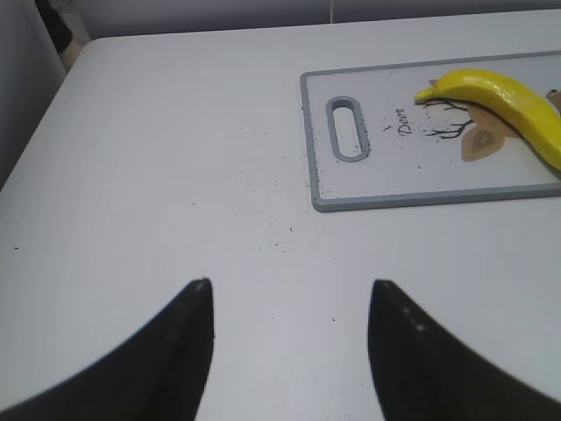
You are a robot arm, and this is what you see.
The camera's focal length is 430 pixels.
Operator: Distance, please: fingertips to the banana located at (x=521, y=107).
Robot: 427 mm away.
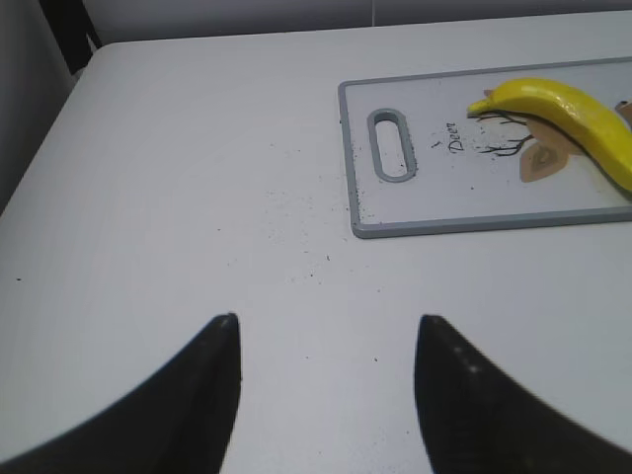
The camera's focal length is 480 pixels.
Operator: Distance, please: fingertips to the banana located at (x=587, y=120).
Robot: 427 mm away.
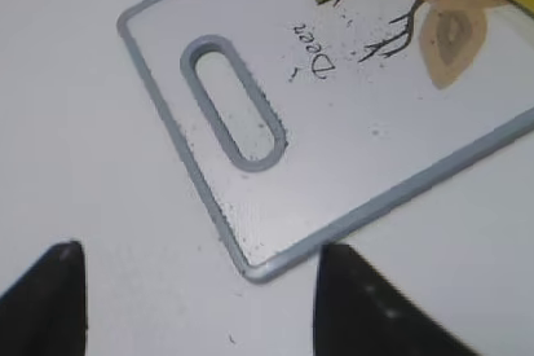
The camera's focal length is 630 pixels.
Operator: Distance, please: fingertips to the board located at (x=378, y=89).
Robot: 304 mm away.
